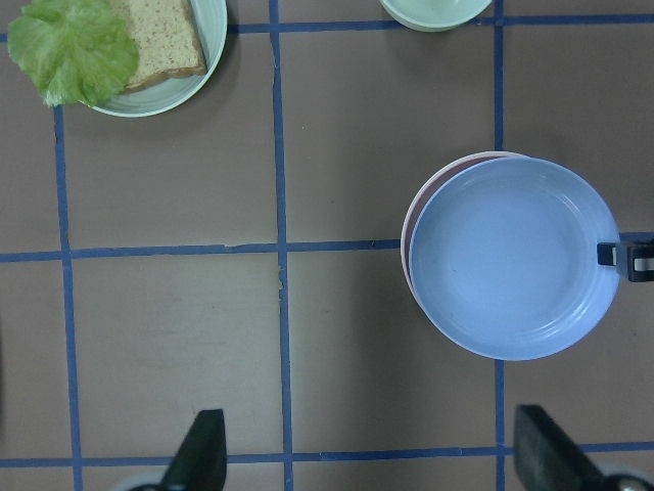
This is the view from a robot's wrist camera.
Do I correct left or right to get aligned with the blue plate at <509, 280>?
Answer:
right
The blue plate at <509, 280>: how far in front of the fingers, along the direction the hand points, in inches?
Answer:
12.8
